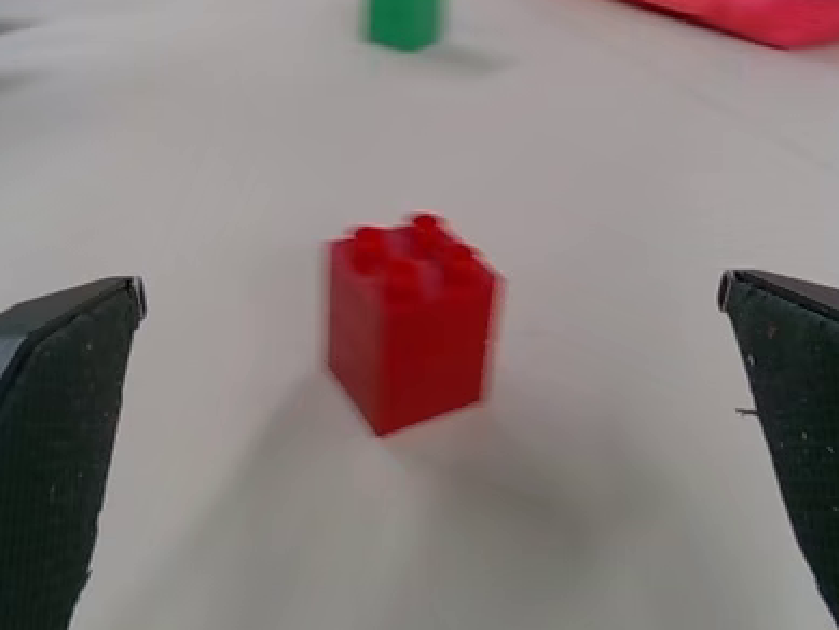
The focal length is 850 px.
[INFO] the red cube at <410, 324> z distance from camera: 186 mm
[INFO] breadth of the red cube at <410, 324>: 41 mm
